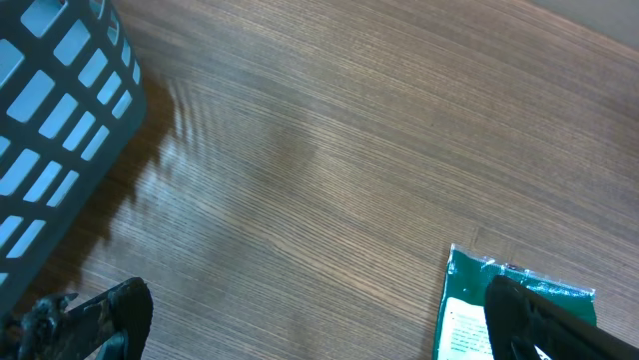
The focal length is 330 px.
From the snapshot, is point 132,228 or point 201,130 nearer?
point 132,228

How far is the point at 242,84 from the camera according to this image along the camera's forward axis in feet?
1.00

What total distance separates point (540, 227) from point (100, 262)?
14.90 inches

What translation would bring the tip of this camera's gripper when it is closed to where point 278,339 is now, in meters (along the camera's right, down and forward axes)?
(-0.031, 0.088, 0.154)

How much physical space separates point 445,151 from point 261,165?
17.3 centimetres

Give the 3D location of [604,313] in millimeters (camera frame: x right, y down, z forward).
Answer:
(249, 116, 280)

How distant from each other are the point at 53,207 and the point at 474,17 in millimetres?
428

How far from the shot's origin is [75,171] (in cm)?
22.0

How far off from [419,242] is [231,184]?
0.559ft

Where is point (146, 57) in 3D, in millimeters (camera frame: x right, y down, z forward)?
(-164, -116, 303)

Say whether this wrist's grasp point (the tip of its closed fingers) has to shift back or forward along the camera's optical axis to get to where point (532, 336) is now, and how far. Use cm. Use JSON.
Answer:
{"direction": "back", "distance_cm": 2.2}

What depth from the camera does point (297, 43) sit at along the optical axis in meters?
0.32

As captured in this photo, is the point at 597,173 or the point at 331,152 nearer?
the point at 331,152

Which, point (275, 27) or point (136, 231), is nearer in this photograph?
point (136, 231)

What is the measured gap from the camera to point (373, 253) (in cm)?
27.4

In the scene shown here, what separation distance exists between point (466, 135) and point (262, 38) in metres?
0.22

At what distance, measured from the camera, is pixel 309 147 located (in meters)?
0.29

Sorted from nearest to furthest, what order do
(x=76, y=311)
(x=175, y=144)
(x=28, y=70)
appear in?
(x=76, y=311) < (x=28, y=70) < (x=175, y=144)

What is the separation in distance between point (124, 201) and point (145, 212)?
0.02 meters

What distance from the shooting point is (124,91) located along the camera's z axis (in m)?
0.23

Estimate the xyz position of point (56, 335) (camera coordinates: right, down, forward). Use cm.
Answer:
(-5.2, 3.0, 6.3)

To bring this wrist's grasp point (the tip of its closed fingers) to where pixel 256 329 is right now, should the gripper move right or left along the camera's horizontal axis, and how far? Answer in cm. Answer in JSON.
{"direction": "left", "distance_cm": 4.8}

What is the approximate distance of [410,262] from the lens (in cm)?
27.5

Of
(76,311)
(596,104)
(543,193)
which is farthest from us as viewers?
(596,104)

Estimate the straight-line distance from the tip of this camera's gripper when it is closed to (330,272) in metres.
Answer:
0.18

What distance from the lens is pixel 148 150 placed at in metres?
0.28

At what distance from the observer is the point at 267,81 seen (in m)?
0.31
